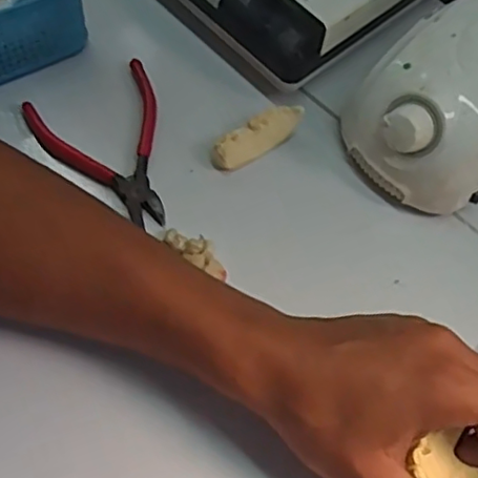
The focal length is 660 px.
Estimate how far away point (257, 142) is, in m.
0.43
